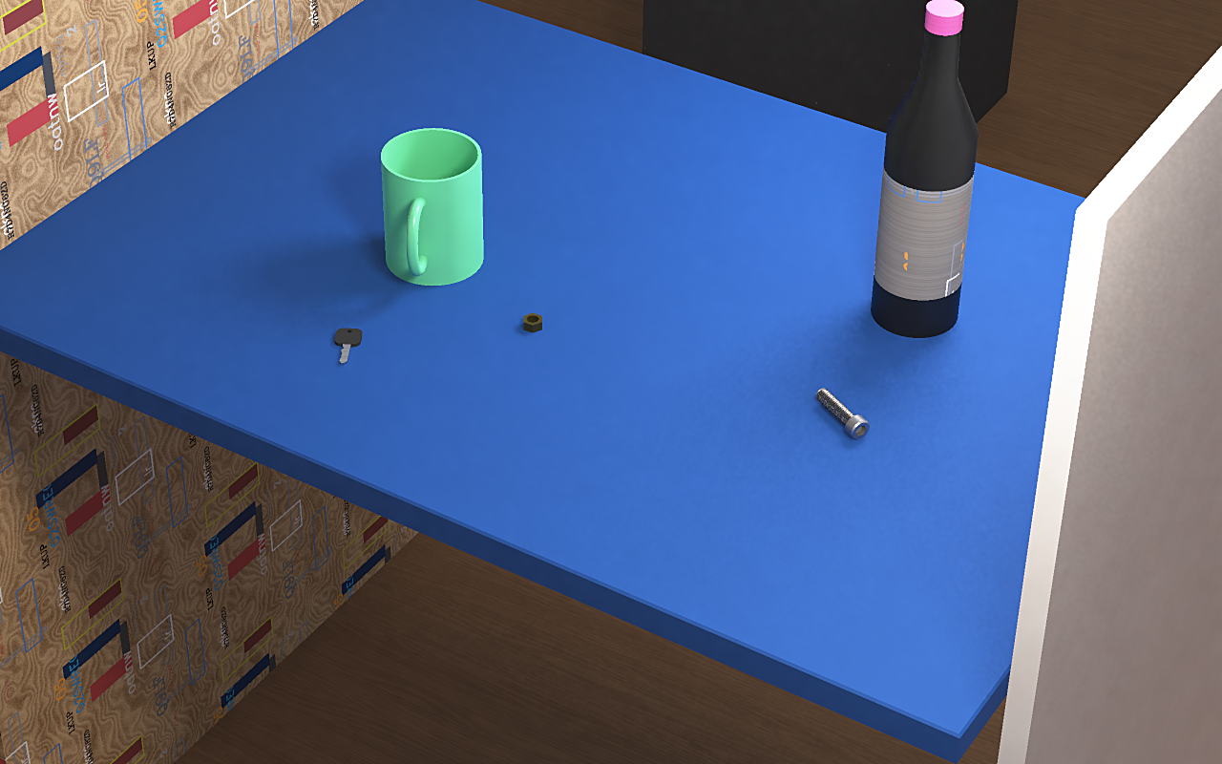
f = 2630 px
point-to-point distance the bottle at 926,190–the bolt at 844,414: 20 cm
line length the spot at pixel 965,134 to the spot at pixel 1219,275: 35 cm
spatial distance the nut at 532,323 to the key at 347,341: 16 cm
